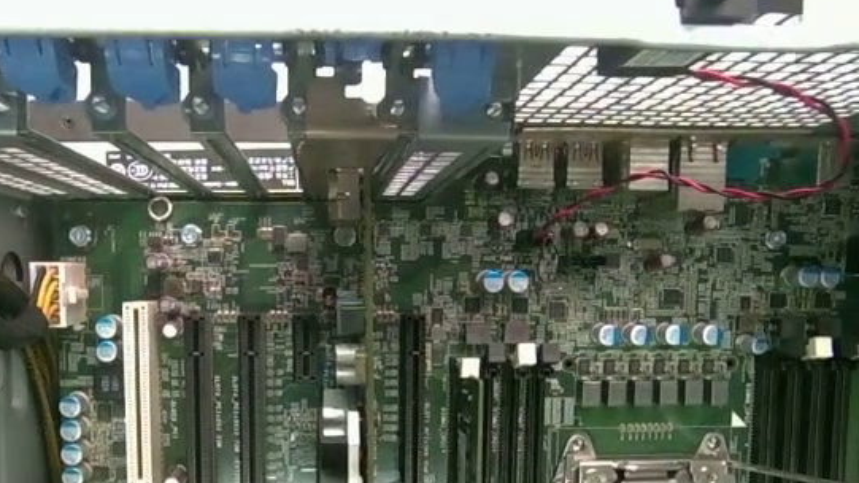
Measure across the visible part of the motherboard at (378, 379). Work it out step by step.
True size ≈ 29.9 cm
Edges: (60, 362), (818, 403)
Apparent size = √((818 − 60)² + (403 − 362)²) = 759 px
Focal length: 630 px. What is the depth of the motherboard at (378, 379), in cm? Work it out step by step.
Distance from the camera = focal length × true size / apparent size = 630 × 29.9 / 759 = 24.8 cm
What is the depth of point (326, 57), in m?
0.126
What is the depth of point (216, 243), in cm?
23.8
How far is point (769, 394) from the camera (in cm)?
24.8
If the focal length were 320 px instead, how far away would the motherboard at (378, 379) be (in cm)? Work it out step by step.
Distance from the camera = focal length × true size / apparent size = 320 × 29.9 / 759 = 12.6 cm
